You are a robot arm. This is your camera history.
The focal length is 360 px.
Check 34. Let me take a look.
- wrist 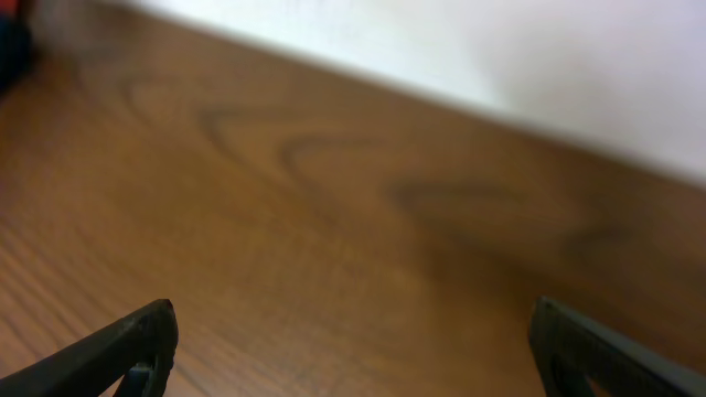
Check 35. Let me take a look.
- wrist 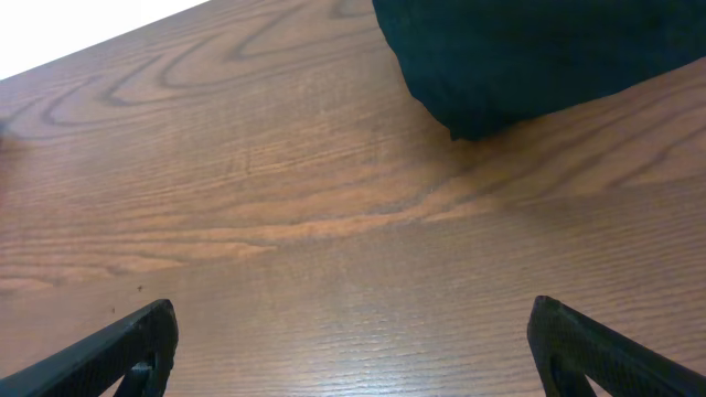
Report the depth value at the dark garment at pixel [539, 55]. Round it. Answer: 28 centimetres
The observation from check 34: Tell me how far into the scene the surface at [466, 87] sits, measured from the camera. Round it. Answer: 30 centimetres
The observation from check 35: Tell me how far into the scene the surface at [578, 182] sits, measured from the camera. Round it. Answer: 28 centimetres
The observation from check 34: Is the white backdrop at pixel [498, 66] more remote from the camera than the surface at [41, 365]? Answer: yes
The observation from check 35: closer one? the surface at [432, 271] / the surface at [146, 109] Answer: the surface at [432, 271]
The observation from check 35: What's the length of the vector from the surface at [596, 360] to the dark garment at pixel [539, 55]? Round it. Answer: 28 centimetres
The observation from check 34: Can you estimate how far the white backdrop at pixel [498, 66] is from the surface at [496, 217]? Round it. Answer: 12 centimetres
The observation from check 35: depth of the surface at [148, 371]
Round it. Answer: 9 centimetres
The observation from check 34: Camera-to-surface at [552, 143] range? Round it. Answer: 30 centimetres
